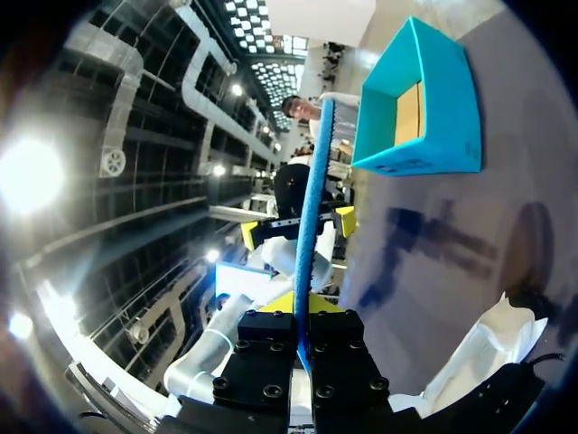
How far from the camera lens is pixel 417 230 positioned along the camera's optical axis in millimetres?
385

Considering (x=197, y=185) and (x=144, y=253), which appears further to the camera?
(x=197, y=185)

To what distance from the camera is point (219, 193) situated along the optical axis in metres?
6.500

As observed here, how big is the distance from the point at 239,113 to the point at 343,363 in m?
7.931

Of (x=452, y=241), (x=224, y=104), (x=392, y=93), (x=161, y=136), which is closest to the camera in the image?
(x=452, y=241)

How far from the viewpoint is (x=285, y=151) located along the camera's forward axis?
6.894 metres

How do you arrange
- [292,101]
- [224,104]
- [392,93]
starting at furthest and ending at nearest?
[224,104]
[292,101]
[392,93]

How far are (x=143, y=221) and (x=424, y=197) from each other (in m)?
5.226

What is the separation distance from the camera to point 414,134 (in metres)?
0.408

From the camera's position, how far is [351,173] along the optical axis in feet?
12.359

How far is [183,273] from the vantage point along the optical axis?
502.6 centimetres

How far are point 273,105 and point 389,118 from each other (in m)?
8.000

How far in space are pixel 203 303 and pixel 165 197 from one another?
4.107 meters

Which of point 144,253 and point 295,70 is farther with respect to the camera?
point 295,70

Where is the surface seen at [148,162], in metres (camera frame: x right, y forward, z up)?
(-3.705, 3.321, 1.451)

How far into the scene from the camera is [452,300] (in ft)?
0.749

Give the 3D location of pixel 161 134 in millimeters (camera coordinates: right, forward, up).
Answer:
(-3548, 3442, 2221)

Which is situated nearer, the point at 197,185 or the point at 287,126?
the point at 197,185

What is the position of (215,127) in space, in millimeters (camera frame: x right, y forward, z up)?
(-2951, 5434, 3253)

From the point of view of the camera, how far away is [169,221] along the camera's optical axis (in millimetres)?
4385

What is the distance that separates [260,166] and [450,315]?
7941mm

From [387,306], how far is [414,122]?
0.513 meters

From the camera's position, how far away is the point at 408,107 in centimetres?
42.7
